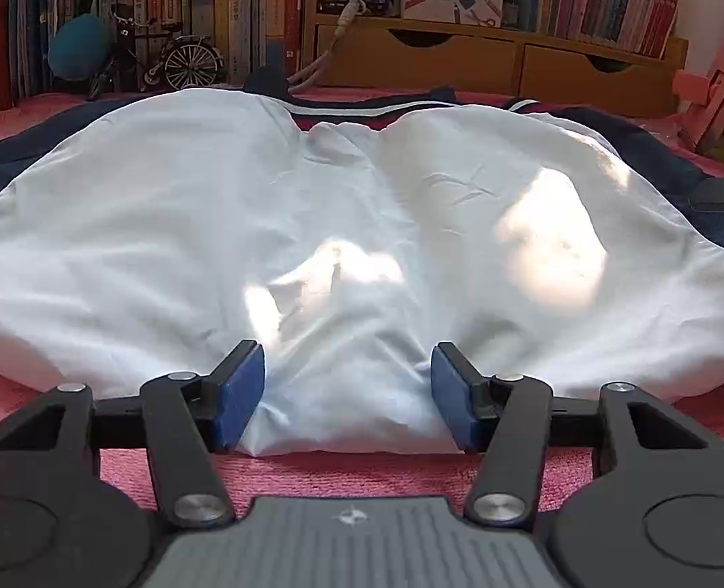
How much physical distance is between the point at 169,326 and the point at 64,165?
119mm

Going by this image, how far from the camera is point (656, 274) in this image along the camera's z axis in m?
0.203

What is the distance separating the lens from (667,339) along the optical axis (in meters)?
0.167

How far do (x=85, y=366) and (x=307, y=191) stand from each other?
146mm

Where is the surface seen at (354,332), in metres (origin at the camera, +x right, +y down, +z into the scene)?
(-0.002, 0.013, 0.164)

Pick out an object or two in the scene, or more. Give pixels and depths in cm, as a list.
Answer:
- wooden desk organiser (489, 54): 51.7 cm

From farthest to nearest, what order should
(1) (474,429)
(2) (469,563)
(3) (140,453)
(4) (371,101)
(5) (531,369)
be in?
(4) (371,101)
(5) (531,369)
(3) (140,453)
(1) (474,429)
(2) (469,563)

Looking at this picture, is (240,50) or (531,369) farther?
(240,50)

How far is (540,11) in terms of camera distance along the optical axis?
51.1 centimetres

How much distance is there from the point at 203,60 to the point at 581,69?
1.454 ft

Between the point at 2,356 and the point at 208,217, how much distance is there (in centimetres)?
9.9

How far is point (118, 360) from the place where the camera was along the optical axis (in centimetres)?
14.3

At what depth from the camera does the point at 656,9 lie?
0.515 meters

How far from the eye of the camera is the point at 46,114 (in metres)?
0.434

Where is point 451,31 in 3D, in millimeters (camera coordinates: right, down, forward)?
(101, -288, 503)

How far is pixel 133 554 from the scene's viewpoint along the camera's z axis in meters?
0.051

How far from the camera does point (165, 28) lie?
1.614 ft

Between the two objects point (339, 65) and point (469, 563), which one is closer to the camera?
point (469, 563)
